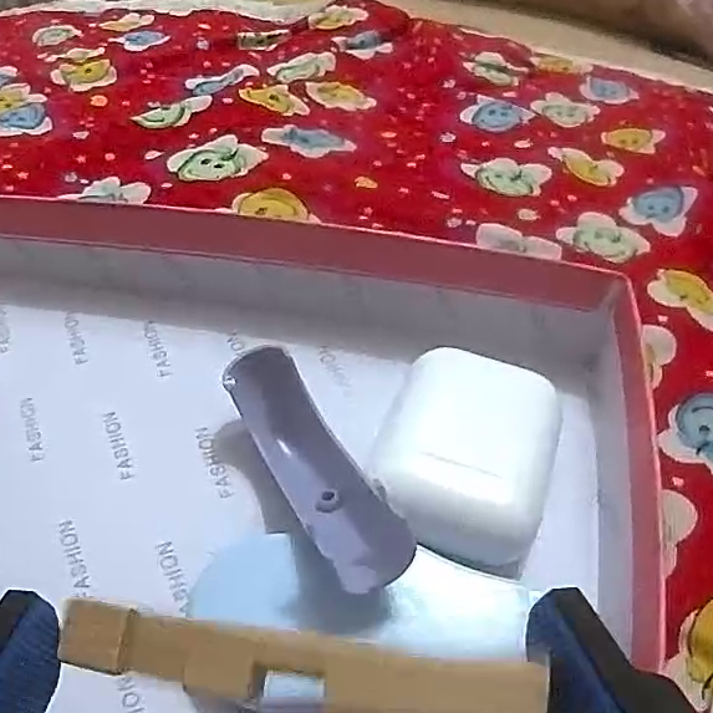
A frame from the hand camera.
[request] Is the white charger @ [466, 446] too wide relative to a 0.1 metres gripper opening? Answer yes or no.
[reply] no
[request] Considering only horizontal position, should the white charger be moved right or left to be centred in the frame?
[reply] left
